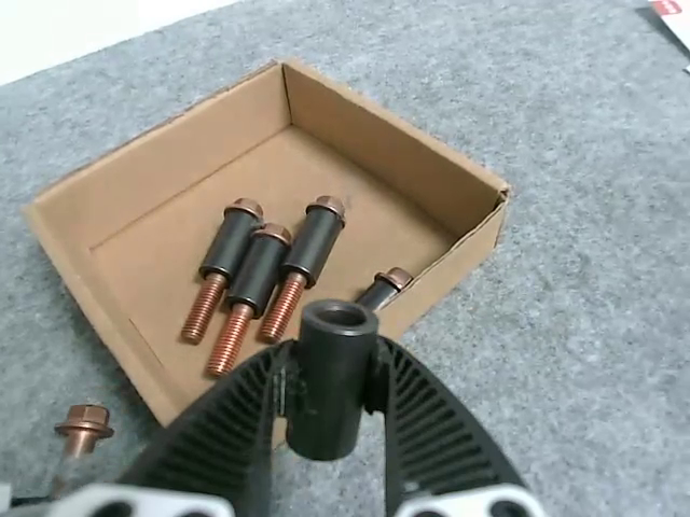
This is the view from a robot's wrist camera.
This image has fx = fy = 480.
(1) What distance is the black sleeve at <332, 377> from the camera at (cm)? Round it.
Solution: 12
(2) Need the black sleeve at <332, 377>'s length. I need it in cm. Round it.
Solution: 4
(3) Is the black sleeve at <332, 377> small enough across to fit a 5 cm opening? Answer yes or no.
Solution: yes
